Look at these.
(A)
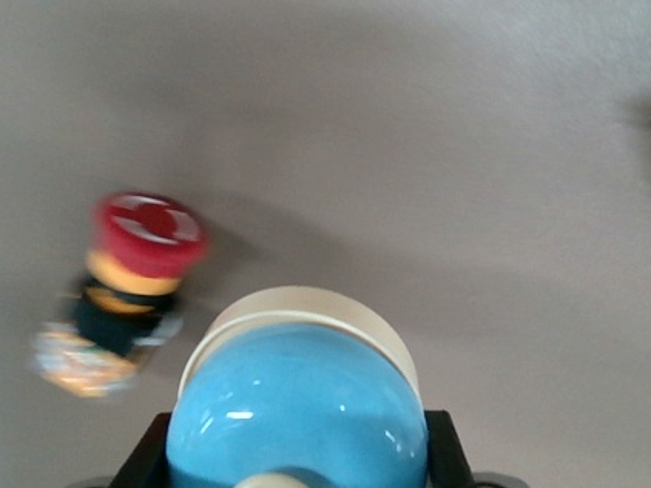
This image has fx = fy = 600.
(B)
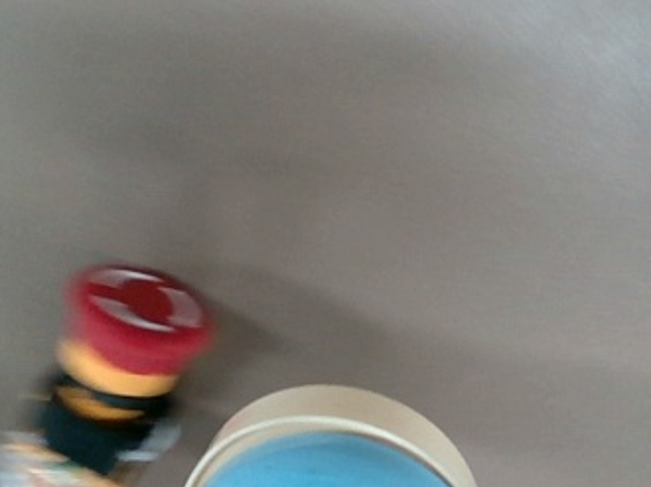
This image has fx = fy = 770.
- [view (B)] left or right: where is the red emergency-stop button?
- Left.
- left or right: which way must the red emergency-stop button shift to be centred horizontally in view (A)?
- Right.
